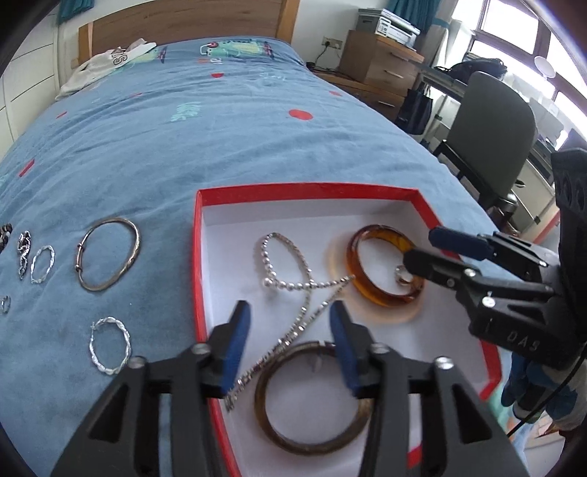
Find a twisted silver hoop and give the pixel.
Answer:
(110,345)

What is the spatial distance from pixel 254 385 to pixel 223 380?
0.06 meters

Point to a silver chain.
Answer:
[293,283]

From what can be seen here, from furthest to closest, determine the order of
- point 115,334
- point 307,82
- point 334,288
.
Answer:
point 307,82
point 334,288
point 115,334

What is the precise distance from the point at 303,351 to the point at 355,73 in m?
1.81

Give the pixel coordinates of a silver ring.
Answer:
(401, 275)

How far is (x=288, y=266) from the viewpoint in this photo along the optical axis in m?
0.16

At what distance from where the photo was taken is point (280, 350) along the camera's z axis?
5.07 inches

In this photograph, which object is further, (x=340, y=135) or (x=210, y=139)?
(x=340, y=135)

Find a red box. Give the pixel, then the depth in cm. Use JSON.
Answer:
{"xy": [307, 191], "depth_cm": 17.1}

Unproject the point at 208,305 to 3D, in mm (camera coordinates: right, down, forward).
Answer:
(-50, 36, 129)

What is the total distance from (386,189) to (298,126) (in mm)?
196

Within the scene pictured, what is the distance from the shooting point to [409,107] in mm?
1184

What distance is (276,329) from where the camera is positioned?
0.14m

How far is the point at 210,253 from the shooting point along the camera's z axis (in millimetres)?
157

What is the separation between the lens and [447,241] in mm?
150

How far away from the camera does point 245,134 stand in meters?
0.27

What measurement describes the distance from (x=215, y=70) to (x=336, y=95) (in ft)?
1.31

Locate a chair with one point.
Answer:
(491, 147)

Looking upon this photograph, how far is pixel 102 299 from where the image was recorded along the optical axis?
0.381 ft

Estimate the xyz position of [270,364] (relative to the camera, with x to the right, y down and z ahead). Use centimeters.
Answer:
(-1.2, 7.0, 12.1)

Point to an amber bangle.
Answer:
(381, 294)

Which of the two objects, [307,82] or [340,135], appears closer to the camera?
[340,135]
